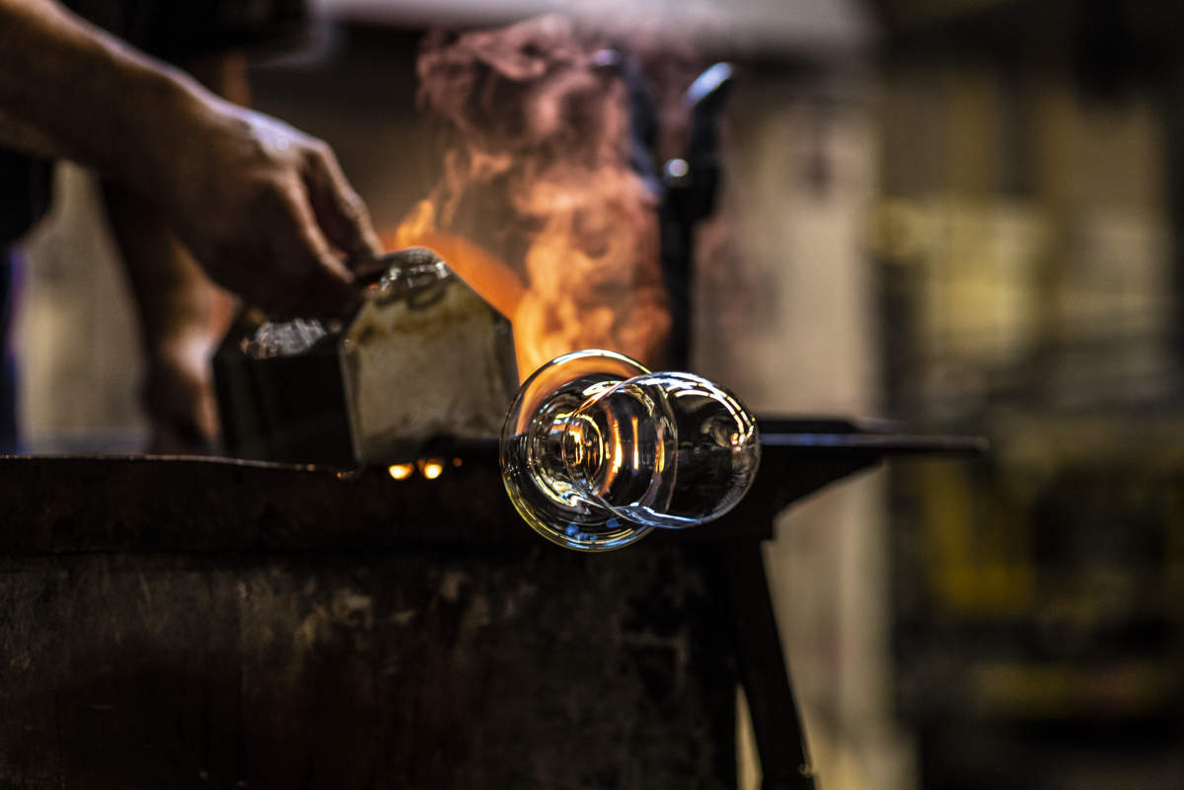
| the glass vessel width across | 9 centimetres. |
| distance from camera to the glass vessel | 80 centimetres. |
